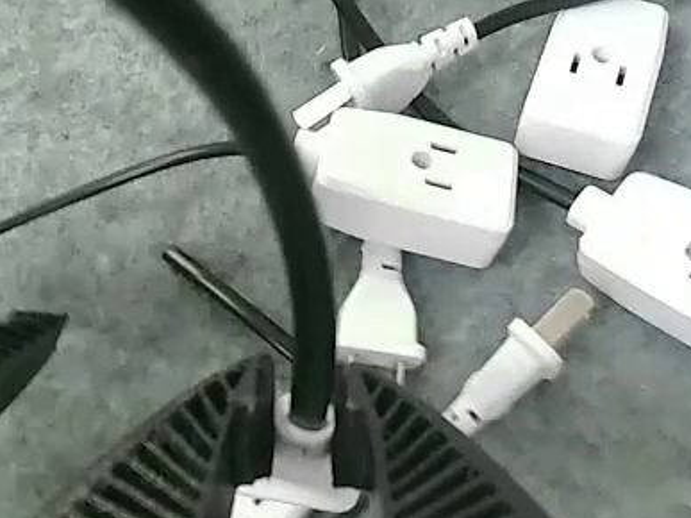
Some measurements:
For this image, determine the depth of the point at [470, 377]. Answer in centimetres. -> 20.7 cm
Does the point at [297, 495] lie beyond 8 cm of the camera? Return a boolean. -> True
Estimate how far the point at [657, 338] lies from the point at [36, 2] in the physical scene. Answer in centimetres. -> 21.0 cm
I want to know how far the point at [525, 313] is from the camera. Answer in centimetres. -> 21.1 cm
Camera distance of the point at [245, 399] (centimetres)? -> 11.6 cm
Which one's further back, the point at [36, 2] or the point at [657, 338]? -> The point at [36, 2]
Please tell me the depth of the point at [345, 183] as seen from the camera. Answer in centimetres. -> 19.5 cm
